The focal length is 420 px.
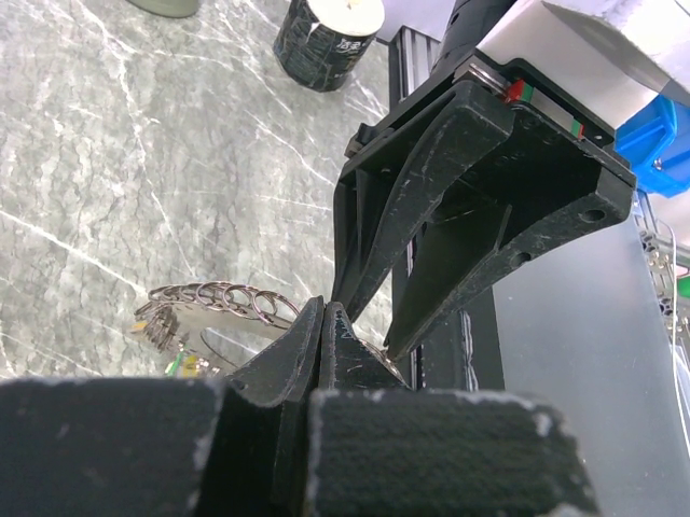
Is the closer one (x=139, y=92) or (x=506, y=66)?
(x=506, y=66)

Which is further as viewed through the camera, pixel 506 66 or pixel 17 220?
pixel 17 220

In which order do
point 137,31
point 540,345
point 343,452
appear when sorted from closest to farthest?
1. point 343,452
2. point 137,31
3. point 540,345

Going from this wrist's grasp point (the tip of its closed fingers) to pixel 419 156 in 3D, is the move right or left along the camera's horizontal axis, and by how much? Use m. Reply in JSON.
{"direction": "right", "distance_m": 0.032}

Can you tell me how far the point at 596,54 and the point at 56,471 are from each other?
0.154 meters

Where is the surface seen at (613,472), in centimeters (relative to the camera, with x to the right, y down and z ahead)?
(34.6, 27.0, 53.3)

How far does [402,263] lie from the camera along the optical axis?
50.5cm

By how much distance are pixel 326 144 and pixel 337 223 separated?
12.96 inches

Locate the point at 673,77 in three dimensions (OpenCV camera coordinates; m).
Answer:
(0.088, -0.049, 0.111)

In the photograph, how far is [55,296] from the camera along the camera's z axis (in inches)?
13.17

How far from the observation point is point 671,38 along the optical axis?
0.097 m

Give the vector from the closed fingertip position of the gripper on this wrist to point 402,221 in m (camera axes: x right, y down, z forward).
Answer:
(0.028, -0.033, 0.012)

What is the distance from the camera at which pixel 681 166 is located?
2.648 ft

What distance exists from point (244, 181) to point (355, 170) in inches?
10.97

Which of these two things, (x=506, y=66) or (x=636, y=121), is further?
(x=636, y=121)

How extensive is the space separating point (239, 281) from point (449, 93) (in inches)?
12.27

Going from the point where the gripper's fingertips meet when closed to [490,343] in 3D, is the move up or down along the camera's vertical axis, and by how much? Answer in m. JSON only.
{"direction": "down", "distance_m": 0.082}

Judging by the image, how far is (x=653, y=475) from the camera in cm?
56.4

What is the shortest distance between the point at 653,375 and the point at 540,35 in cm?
70.7

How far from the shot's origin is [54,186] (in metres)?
0.362

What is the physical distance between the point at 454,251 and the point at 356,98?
429 millimetres

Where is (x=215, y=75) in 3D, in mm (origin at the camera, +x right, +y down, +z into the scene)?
(-146, -211, 477)

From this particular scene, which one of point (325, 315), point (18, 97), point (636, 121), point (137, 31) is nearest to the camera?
point (325, 315)

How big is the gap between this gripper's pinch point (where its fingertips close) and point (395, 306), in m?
0.336

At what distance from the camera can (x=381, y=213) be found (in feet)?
0.620

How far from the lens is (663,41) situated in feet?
0.322

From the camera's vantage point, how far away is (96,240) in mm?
362
